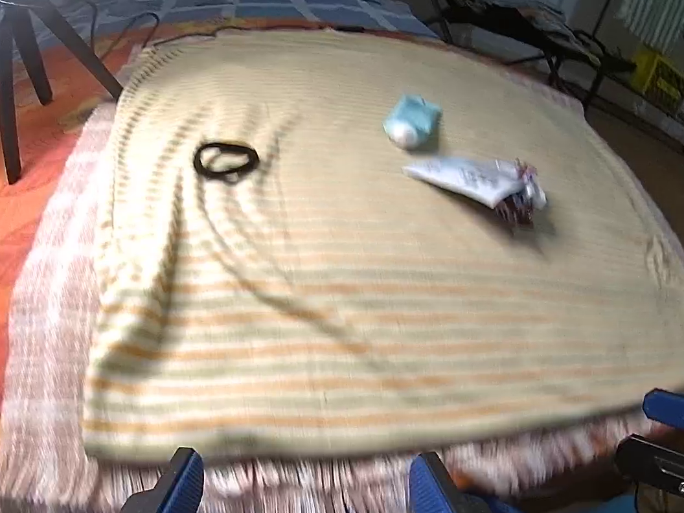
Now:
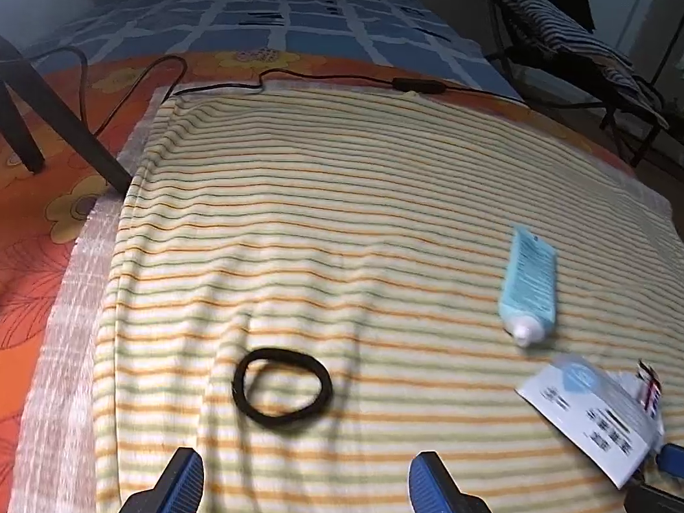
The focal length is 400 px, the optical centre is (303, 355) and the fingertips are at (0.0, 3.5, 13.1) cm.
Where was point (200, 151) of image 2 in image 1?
[172, 74]
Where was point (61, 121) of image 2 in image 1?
[79, 48]
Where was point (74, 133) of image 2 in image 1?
[87, 58]
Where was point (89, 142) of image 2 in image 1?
[97, 64]
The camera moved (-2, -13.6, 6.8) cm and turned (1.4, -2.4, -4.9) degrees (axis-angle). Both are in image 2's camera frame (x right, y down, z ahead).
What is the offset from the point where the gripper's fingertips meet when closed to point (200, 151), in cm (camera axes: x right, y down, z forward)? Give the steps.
Same point in image 1: (172, 74)
Lens distortion: too large to triangulate
Depth ≈ 25.0 cm
Right of the camera ≈ -7.3 cm
Down from the camera ≈ -14.4 cm
From the fingertips = (right, down, depth) - fingertips = (-7.3, -14.4, 25.0) - (0.0, 3.5, 13.1) = (-7.3, -17.9, 11.9) cm
Would the fingertips close on that exact spot? no
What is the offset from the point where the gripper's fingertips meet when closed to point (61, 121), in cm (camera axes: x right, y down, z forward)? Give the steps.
Same point in image 1: (79, 48)
Lens distortion: too large to triangulate
Depth ≈ 16.7 cm
Right of the camera ≈ -13.7 cm
Down from the camera ≈ -13.2 cm
From the fingertips = (right, down, depth) - fingertips = (-13.7, -13.2, 16.7) - (0.0, 3.5, 13.1) = (-13.7, -16.7, 3.6) cm
Would the fingertips close on that exact spot? no
